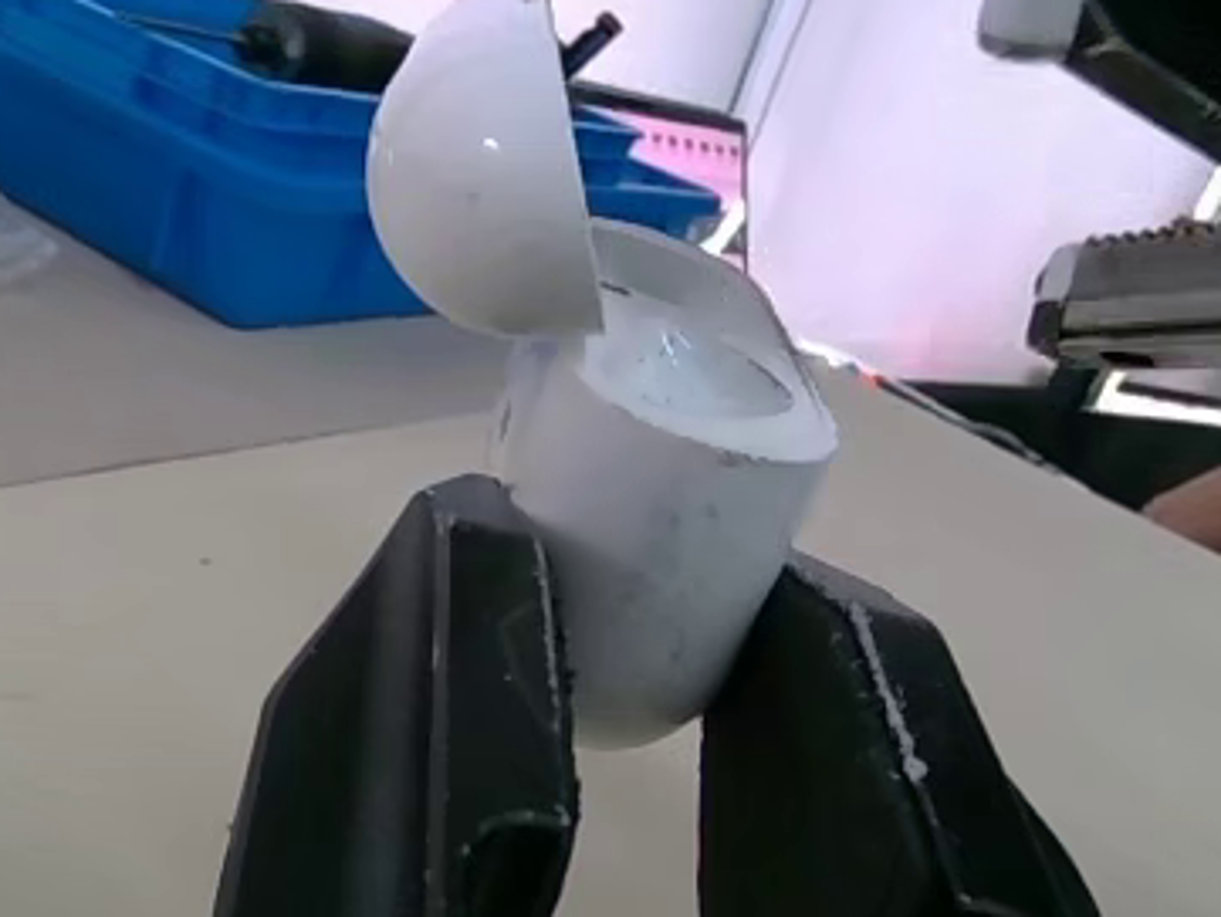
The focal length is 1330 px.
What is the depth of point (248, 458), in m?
0.380
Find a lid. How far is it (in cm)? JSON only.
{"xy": [478, 197], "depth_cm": 7.8}
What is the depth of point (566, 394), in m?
0.080
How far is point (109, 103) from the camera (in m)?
0.450
